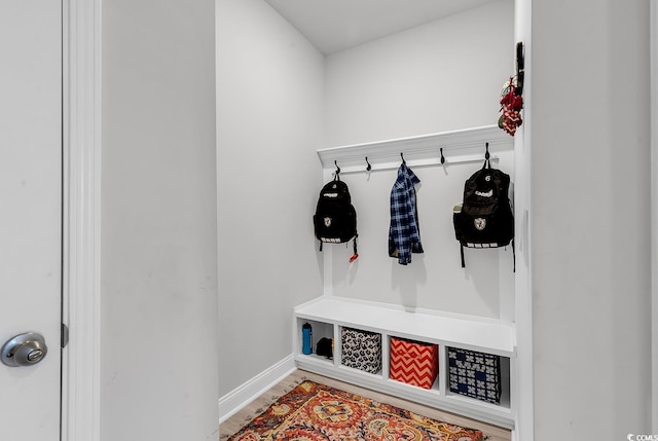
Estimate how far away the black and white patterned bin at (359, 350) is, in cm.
212.7
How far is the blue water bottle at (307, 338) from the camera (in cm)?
238.1
